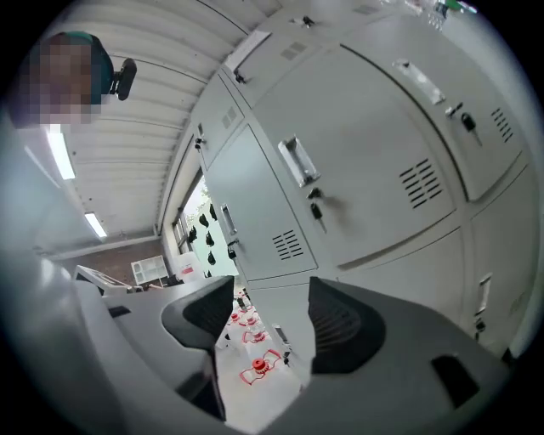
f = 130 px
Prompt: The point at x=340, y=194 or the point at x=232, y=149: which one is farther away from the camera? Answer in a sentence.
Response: Of the point at x=340, y=194 and the point at x=232, y=149, the more remote from the camera is the point at x=232, y=149.

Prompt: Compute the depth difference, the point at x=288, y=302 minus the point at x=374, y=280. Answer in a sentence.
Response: How much farther the point at x=288, y=302 is than the point at x=374, y=280 from the camera: 0.122 metres.

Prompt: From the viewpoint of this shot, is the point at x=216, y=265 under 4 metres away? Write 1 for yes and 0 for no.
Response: 1

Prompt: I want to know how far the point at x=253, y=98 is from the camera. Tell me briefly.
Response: The depth of the point at x=253, y=98 is 0.298 metres.

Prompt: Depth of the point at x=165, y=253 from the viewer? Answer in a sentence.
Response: From where the picture was taken, the point at x=165, y=253 is about 3.336 metres away.

